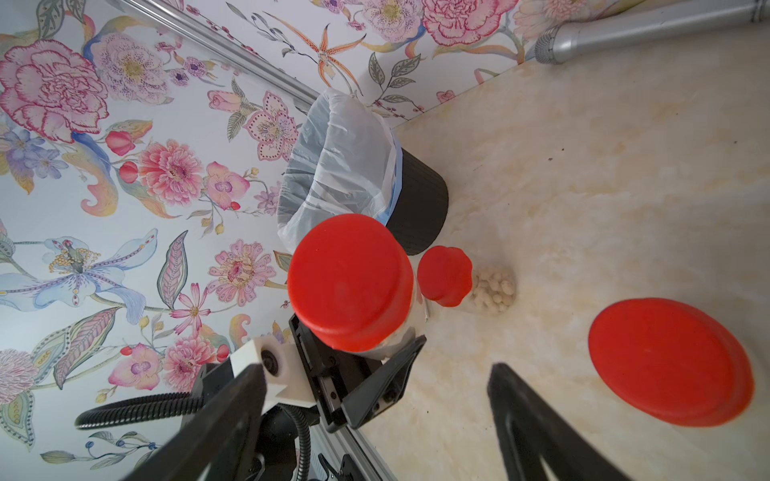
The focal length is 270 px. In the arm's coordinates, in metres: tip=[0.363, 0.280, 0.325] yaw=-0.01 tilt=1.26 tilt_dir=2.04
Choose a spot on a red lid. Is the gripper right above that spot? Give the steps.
Red lid: at (350, 287)
Where the gripper would land: (653, 401)
Error right in the picture ≈ -0.022 m
Error up in the picture ≈ 0.040 m
Picture right, in the arm's axes = (cos(yaw), sin(yaw)) = (cos(-0.01), sin(-0.01)) = (1.000, -0.010)
Picture up, in the arm's axes = (-sin(yaw), cos(yaw)) = (0.010, 1.000)
Move = error right × picture right + error up × picture up = -0.022 × (1.000, -0.010) + 0.040 × (0.010, 1.000) = (-0.022, 0.040) m
Goal = tip + move = (0.363, 0.280) + (-0.022, 0.040) = (0.341, 0.320) m
Length of the move = √((-0.022)² + 0.040²) = 0.046 m
Lined up (within 0.02 m)? 0.046 ≥ 0.02, so no
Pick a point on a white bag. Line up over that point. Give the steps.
White bag: at (354, 166)
Where the gripper would land: (653, 401)
Error right in the picture ≈ -0.155 m
Error up in the picture ≈ 0.255 m
Picture right, in the arm's axes = (cos(yaw), sin(yaw)) = (cos(-0.01), sin(-0.01)) = (1.000, -0.010)
Picture up, in the arm's axes = (-sin(yaw), cos(yaw)) = (0.010, 1.000)
Move = error right × picture right + error up × picture up = -0.155 × (1.000, -0.010) + 0.255 × (0.010, 1.000) = (-0.152, 0.257) m
Goal = tip + move = (0.363, 0.280) + (-0.152, 0.257) = (0.211, 0.537) m
Length of the move = √((-0.152)² + 0.257²) = 0.299 m
Lined up already (within 0.02 m)? 0.299 ≥ 0.02, so no
